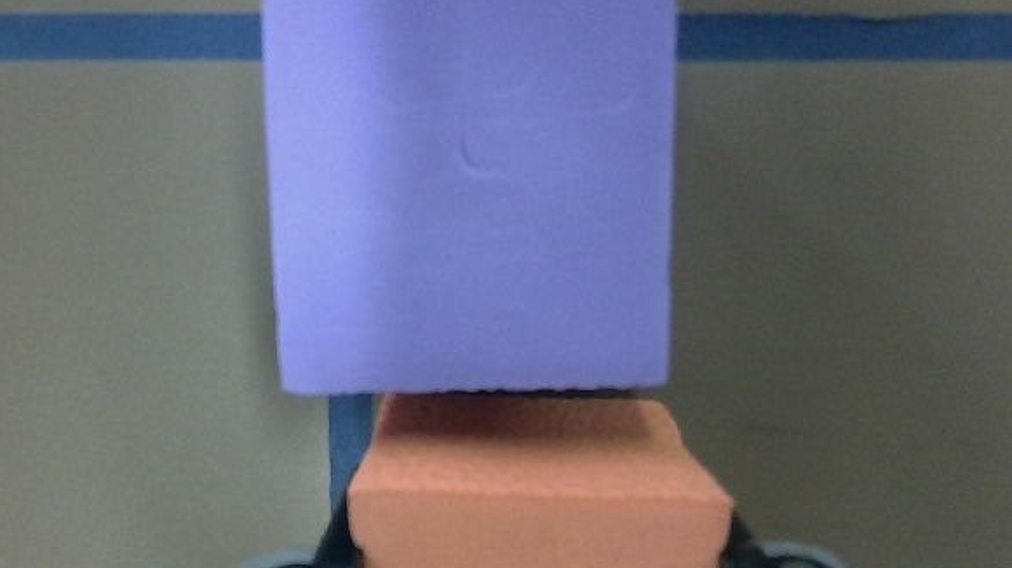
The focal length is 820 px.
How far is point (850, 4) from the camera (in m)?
0.17
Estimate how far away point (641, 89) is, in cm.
11.3
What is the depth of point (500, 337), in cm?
11.9
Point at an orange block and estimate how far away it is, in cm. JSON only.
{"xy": [542, 535], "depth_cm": 12.1}
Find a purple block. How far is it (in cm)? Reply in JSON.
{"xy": [472, 122], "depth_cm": 11.5}
